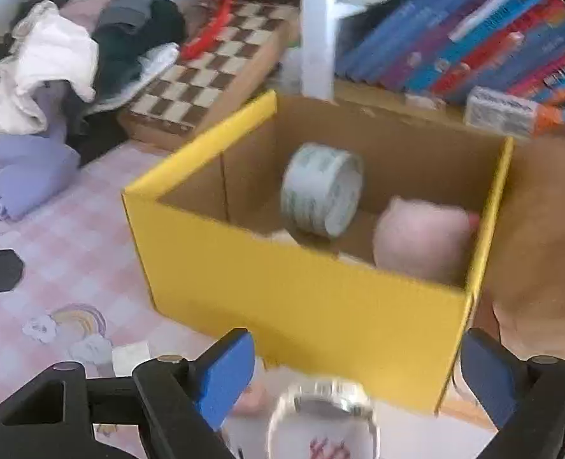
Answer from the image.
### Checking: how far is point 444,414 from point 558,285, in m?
Straight line: 0.135 m.

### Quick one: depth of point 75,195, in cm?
54.1 cm.

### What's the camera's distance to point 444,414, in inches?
I'd say 11.6 in.

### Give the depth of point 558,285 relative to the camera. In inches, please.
Roughly 12.6 in from the viewpoint.

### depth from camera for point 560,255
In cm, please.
The depth is 31.9 cm.

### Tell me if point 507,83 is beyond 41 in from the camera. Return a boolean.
false

